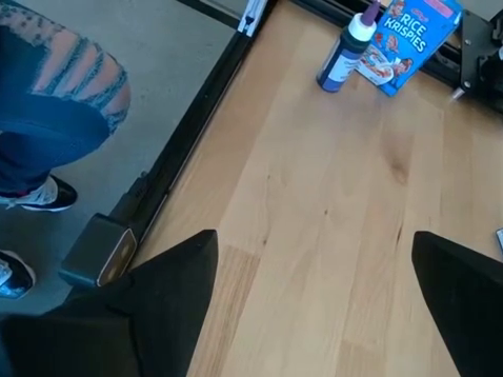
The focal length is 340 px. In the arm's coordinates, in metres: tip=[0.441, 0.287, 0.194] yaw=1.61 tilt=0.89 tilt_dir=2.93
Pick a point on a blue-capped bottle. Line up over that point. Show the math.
Blue-capped bottle: at (353, 43)
Going straight down, the gripper lands at: (226, 322)
Offset right in the picture ≈ 0.102 m
Offset up in the picture ≈ 0.280 m
Picture right, in the arm's axes = (cos(yaw), sin(yaw)) = (cos(1.61), sin(1.61)) = (-0.039, 0.999)
Picture up, in the arm's axes = (-sin(yaw), cos(yaw)) = (-0.999, -0.039)
Move = offset right × picture right + offset up × picture up = 0.102 × (-0.039, 0.999) + 0.280 × (-0.999, -0.039) = (-0.284, 0.091) m
Target = tip + move = (0.441, 0.287) + (-0.284, 0.091) = (0.157, 0.378) m
Length of the move = √((-0.284)² + 0.091²) = 0.298 m
Lined up before moving (within 0.02 m)? 0.298 ≥ 0.02, so no
